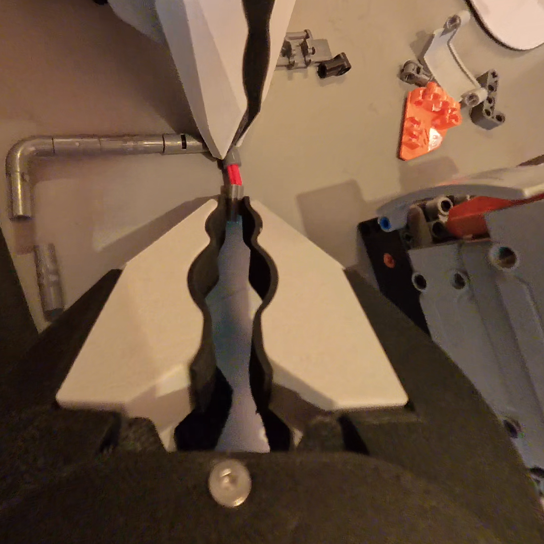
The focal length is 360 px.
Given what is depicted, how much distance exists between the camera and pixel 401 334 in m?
0.082

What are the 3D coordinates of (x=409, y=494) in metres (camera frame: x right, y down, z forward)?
(0.018, 0.029, 0.054)

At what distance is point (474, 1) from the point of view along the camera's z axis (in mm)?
210

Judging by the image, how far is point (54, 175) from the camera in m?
0.128

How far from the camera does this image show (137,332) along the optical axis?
0.247 feet

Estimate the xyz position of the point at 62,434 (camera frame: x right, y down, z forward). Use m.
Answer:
(-0.035, 0.026, 0.058)

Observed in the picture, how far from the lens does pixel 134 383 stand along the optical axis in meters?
0.066

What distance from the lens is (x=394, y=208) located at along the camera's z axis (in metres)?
0.136

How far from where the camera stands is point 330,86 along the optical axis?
175 millimetres

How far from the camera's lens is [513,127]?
217mm

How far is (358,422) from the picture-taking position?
6.6 cm

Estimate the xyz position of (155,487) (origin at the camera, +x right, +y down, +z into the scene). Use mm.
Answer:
(-16, 29, 51)
